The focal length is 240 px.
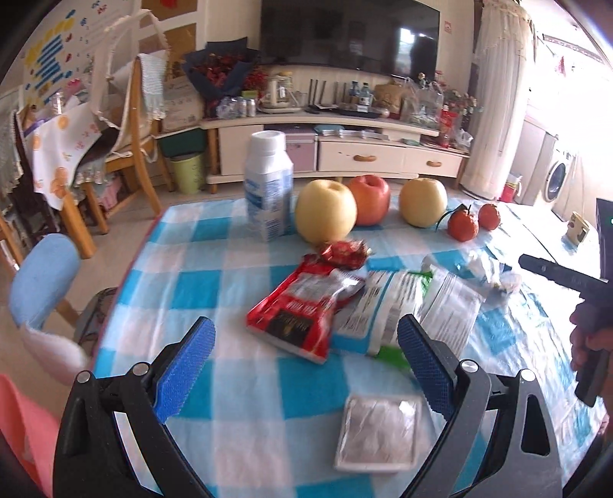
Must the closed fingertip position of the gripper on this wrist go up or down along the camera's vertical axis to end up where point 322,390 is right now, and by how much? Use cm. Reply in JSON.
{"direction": "down", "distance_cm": 7.6}

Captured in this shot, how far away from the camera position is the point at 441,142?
130.2cm

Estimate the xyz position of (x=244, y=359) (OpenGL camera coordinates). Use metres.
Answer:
(-0.055, -0.092, -0.184)

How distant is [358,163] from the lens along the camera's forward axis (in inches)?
51.43

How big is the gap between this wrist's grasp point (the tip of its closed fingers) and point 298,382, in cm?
8.2

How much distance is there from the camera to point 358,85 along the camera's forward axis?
1211mm

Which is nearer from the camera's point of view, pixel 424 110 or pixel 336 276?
pixel 336 276

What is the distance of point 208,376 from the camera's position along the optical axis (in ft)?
0.550

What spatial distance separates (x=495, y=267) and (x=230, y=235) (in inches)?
15.10

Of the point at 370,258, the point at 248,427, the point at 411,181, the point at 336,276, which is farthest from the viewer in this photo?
the point at 411,181

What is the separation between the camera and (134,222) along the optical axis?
1.108 metres

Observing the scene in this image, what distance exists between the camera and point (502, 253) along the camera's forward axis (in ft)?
1.017

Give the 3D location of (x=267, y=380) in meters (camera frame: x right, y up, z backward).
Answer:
(-0.033, -0.104, -0.171)

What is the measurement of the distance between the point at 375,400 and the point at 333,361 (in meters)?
0.051

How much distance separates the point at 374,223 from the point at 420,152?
1316 millimetres

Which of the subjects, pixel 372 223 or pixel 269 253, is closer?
pixel 269 253

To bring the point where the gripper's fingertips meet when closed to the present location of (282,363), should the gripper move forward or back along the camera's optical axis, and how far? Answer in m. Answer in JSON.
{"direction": "forward", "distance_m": 0.054}

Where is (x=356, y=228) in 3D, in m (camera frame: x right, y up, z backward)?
(0.070, 0.037, -0.336)

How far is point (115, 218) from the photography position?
113.7 centimetres

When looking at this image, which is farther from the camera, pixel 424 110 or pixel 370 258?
pixel 424 110

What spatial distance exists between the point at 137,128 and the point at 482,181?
7.165 ft

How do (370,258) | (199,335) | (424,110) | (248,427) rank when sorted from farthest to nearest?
(424,110) → (370,258) → (248,427) → (199,335)

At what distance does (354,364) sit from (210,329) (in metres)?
0.135

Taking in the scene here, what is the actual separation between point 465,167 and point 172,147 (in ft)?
6.671

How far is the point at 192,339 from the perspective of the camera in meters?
0.085

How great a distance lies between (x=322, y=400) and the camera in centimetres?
16.2

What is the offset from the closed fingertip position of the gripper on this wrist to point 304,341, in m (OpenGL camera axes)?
(-0.003, -0.039, -0.059)
